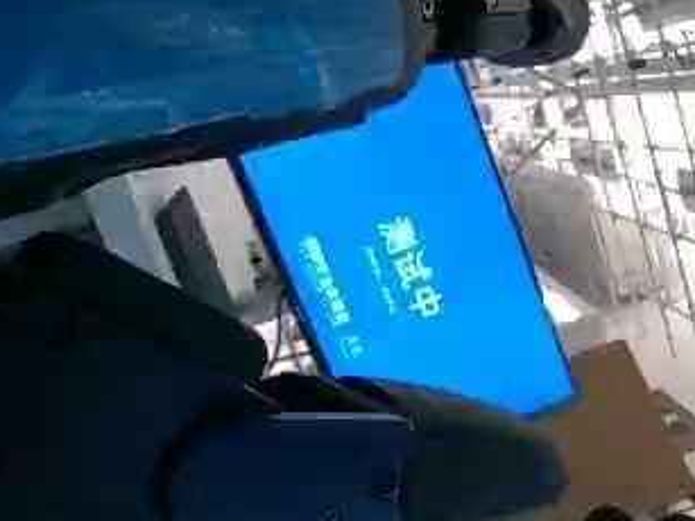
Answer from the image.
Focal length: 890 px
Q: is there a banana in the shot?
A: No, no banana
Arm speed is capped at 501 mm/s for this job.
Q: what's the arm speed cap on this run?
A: The arm speed cap is 501 mm/s.
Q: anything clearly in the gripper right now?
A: Nothing clearly held
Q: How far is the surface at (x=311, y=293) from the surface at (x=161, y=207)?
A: approx. 0.8 ft
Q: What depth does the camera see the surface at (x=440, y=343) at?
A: approx. 4.1 ft
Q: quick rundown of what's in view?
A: A lit blue screen with pale Chinese text, dark gripper parts, a blue surface at the top left, a flat brown piece, and a pale grid-like structure in the background.
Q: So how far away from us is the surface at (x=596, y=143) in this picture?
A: approx. 18.8 ft
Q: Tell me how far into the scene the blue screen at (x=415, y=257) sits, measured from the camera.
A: approx. 4.1 ft
